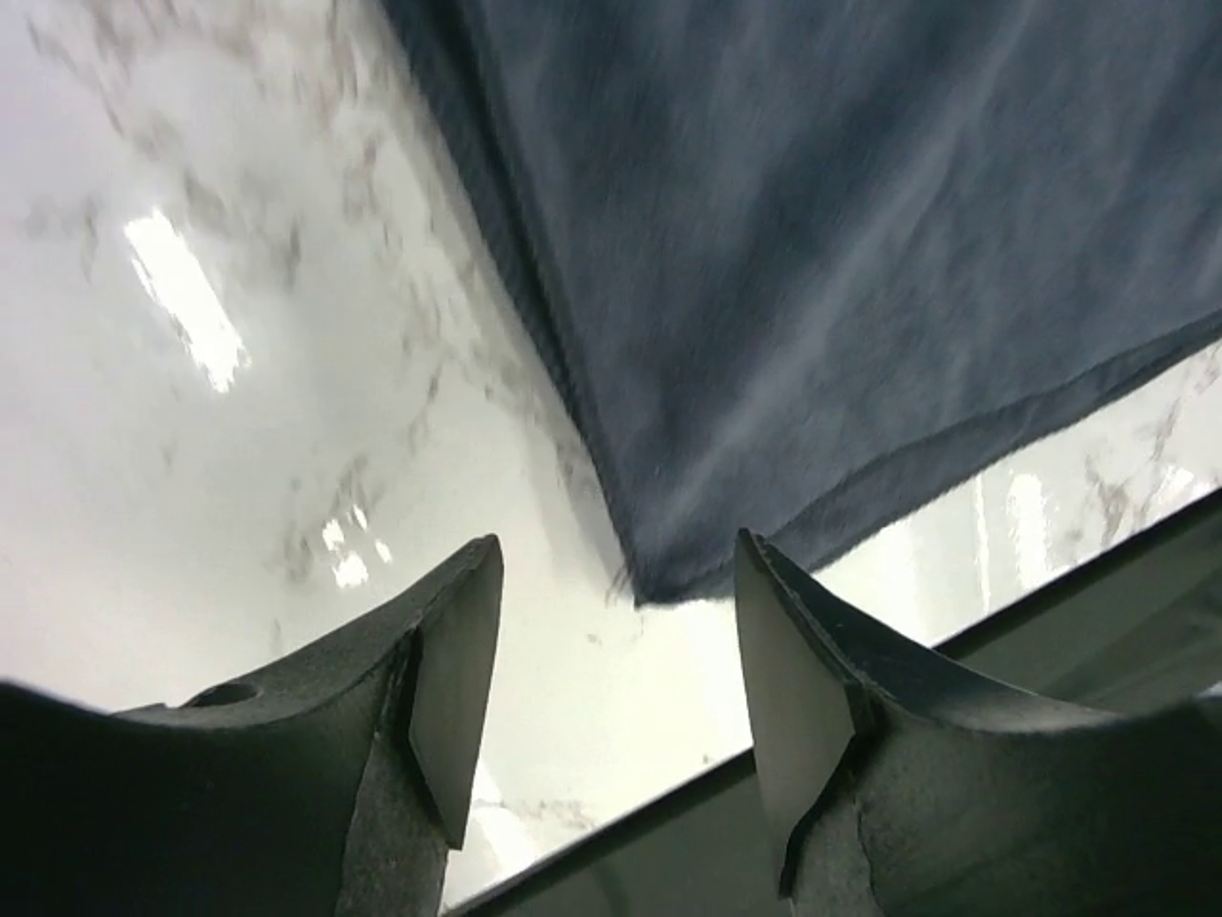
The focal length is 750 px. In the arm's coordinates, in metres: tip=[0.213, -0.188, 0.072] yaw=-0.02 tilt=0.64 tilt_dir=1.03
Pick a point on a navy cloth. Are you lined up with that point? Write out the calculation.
Navy cloth: pixel (829, 249)
Where the gripper would land, going straight down: (533, 455)
Error right in the image ≈ 0.080 m
Error up in the image ≈ 0.055 m
Image right, in the arm's axes = (cos(yaw), sin(yaw)) = (cos(-0.02), sin(-0.02)) = (1.000, -0.020)
Image up, in the arm's axes = (-sin(yaw), cos(yaw)) = (0.020, 1.000)
Move = error right * image right + error up * image up = 0.080 * (1.000, -0.020) + 0.055 * (0.020, 1.000) = (0.081, 0.053) m
New position = tip + move = (0.213, -0.188) + (0.081, 0.053) = (0.294, -0.135) m
Distance to move = sqrt(0.081^2 + 0.053^2) = 0.097 m
Lined up (within 0.02 m)? 0.097 >= 0.02, so no
